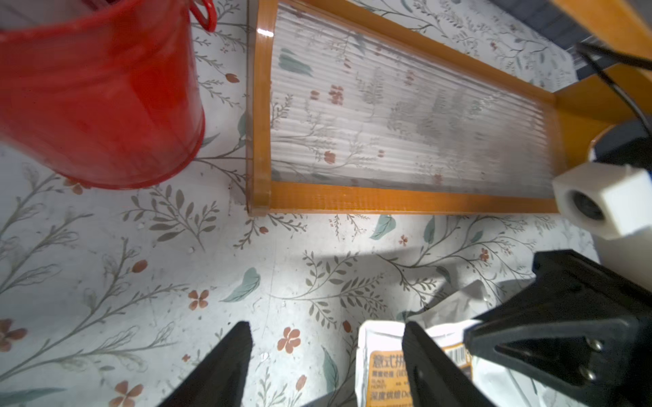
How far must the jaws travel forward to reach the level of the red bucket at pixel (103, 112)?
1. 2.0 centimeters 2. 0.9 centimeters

1

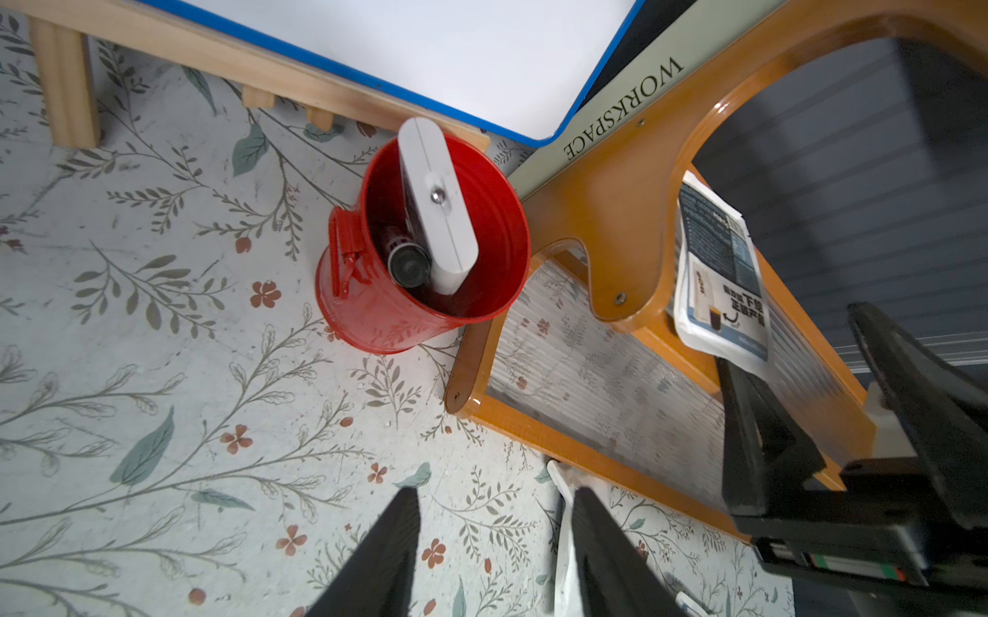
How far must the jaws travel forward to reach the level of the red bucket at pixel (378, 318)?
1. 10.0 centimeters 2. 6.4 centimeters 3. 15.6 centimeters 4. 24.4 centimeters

1

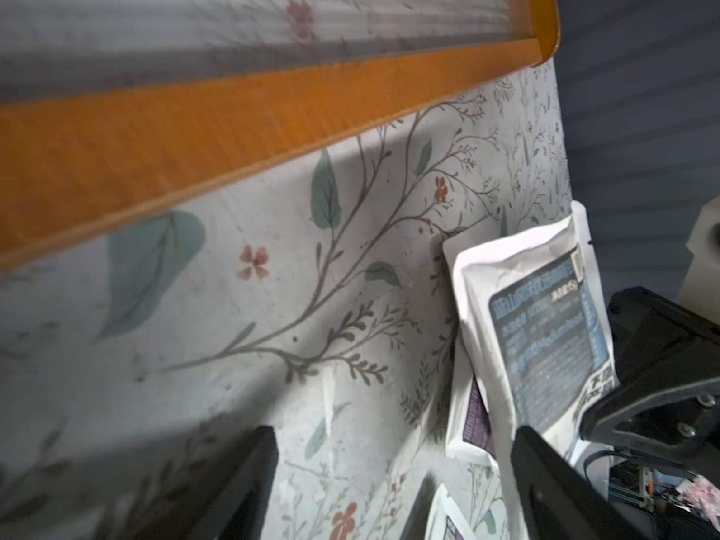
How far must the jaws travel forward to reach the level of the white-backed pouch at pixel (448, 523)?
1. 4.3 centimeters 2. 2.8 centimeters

2

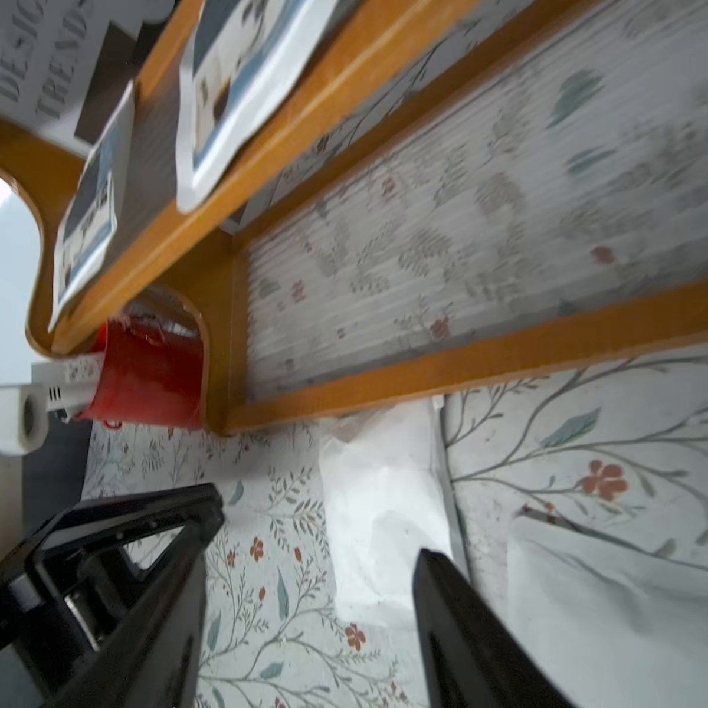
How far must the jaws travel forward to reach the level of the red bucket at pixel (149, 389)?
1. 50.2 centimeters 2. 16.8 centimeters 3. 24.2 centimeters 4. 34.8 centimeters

3

